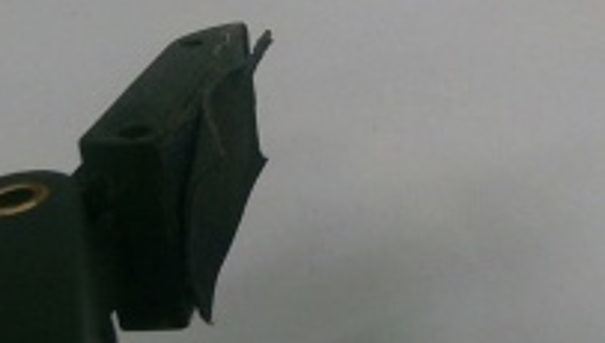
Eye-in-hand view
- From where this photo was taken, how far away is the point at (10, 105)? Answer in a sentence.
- The camera is 6.6 inches from the point at (10, 105).
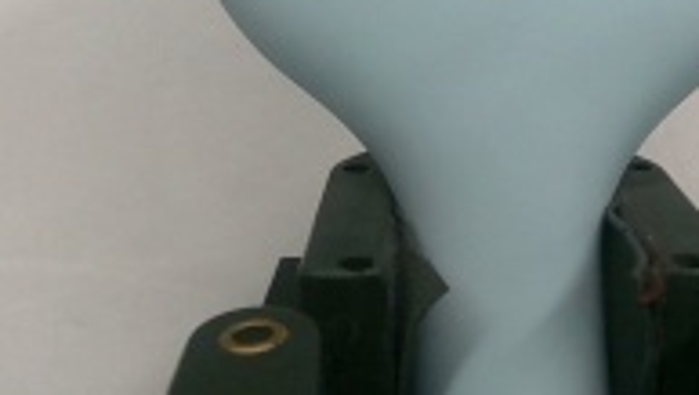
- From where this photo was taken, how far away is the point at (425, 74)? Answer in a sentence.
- The camera is 3.1 inches from the point at (425, 74).
